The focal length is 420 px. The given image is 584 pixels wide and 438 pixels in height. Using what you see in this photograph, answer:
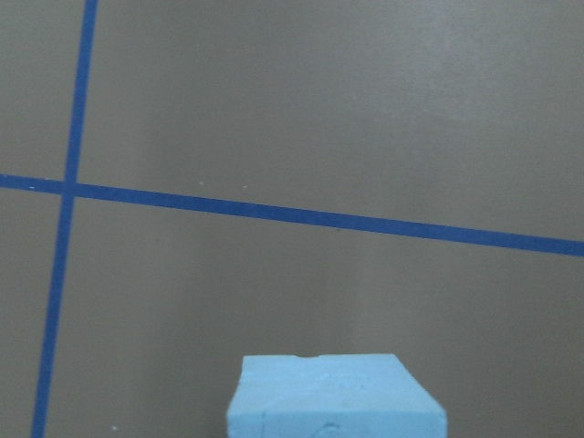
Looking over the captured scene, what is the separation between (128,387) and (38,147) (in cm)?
18.9

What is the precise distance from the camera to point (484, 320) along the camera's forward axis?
0.926ft

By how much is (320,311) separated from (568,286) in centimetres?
16.5

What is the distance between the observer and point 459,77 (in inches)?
11.60

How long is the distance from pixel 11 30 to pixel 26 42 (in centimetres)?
1.7

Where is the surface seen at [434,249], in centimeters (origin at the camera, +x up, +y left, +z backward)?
(-2.2, -9.7, -28.8)

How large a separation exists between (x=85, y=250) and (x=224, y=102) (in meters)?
0.148

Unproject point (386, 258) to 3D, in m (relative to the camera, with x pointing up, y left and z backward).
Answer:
(-0.028, -0.065, -0.290)

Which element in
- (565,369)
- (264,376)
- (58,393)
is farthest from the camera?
(58,393)

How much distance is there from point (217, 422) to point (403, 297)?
6.10 inches

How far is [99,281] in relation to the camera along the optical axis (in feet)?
1.001

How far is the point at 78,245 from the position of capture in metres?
0.308

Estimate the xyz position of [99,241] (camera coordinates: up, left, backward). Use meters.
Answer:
(-0.017, 0.140, -0.307)

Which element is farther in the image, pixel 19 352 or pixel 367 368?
pixel 19 352

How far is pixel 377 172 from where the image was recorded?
29.5 centimetres

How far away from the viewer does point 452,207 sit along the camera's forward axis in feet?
0.948

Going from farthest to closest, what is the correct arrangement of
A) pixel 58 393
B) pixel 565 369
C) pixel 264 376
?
pixel 58 393, pixel 565 369, pixel 264 376

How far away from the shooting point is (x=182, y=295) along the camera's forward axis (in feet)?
0.984

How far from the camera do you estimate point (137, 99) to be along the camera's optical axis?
1.021ft

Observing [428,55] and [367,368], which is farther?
[428,55]

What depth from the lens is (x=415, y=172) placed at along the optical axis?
29.3cm

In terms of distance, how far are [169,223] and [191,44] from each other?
0.133 m
